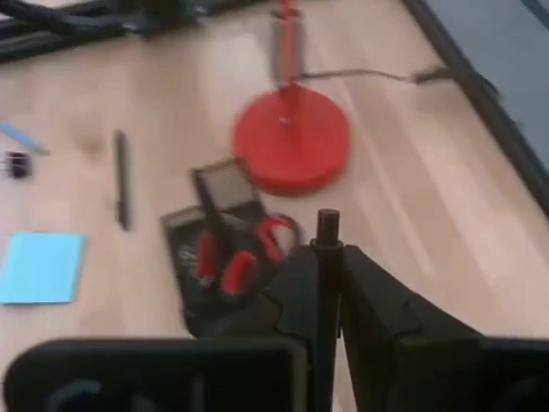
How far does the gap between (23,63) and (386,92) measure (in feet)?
1.737

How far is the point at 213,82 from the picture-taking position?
1.701 feet

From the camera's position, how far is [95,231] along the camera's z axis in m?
0.437

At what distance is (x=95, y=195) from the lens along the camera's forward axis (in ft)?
1.501

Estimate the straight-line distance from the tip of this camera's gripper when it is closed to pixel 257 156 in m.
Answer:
0.334

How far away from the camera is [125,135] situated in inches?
19.33

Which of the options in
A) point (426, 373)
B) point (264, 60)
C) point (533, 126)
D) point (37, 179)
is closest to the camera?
point (426, 373)

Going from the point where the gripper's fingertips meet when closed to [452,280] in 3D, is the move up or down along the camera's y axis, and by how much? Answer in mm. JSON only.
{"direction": "down", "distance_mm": 61}

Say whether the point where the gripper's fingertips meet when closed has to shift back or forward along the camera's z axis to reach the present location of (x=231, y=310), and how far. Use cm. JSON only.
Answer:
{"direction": "forward", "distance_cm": 24.5}

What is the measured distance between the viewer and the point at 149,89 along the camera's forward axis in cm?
52.1

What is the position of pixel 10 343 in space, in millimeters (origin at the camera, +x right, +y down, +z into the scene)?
(-272, 142, 391)

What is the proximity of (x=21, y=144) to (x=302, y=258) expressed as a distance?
53.7cm

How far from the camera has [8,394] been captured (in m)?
0.038

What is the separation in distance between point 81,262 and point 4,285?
7.6 centimetres

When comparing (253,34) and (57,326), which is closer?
(57,326)

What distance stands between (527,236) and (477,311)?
10.7 centimetres

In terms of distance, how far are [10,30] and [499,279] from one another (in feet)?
2.412

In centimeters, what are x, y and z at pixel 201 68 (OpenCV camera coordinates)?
(-10.3, -19.6, 53.1)

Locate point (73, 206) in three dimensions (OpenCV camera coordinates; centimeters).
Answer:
(-24.1, 0.1, 45.3)

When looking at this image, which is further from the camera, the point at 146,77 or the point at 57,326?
the point at 146,77

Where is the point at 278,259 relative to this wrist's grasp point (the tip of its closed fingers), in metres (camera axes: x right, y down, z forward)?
(-0.011, 0.028, 0.215)

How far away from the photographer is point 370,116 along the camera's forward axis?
476 millimetres

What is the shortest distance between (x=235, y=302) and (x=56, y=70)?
448 millimetres

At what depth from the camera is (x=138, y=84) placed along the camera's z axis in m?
0.527

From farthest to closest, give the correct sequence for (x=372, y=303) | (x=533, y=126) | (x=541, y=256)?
(x=533, y=126) → (x=541, y=256) → (x=372, y=303)

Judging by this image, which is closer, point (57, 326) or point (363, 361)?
point (363, 361)

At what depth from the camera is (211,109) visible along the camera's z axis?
0.500 m
